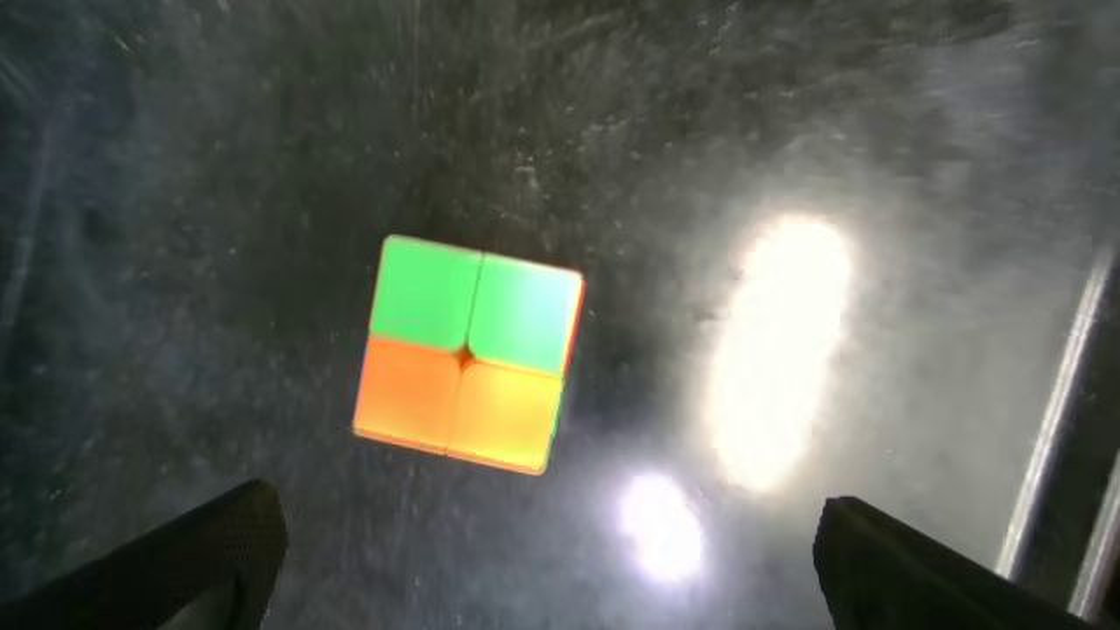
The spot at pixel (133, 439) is 0.0 in above the table.
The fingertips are 4.0 in off the table.
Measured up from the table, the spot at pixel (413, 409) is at 2.0 in.
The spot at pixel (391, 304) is 2.1 in above the table.
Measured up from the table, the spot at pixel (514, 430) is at 1.9 in.
